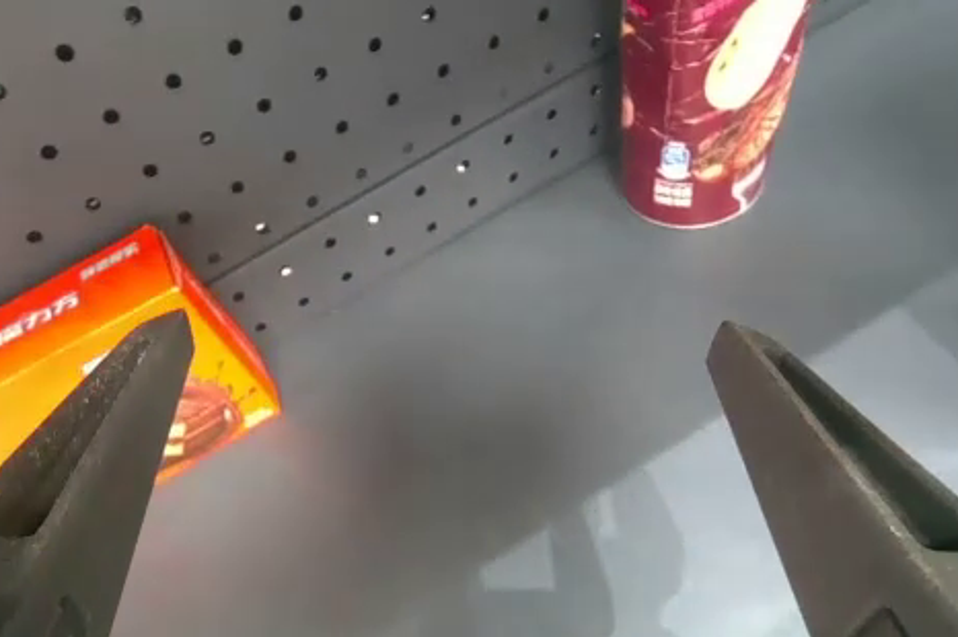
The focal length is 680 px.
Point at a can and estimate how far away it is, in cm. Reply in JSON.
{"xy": [710, 50], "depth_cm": 24.9}
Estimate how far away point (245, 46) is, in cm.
24.2
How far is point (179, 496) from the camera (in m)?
0.31
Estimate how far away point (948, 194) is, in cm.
31.4
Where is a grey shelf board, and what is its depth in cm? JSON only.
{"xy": [471, 547], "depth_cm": 27.1}
